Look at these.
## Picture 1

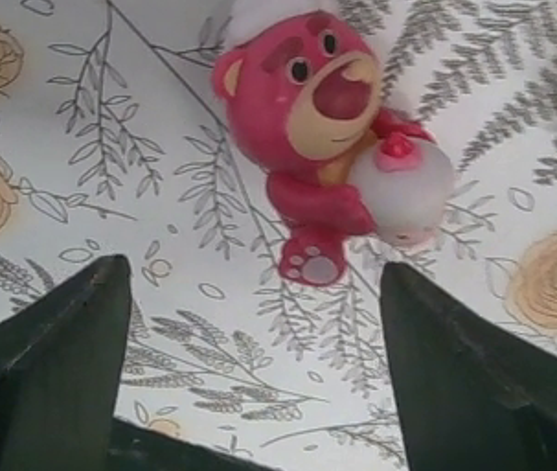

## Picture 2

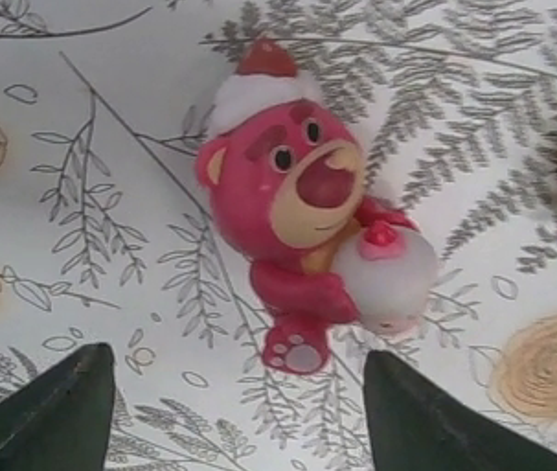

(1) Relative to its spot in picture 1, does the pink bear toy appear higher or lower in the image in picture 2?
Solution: lower
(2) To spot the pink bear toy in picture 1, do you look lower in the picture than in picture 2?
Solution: no
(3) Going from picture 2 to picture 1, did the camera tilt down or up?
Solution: down
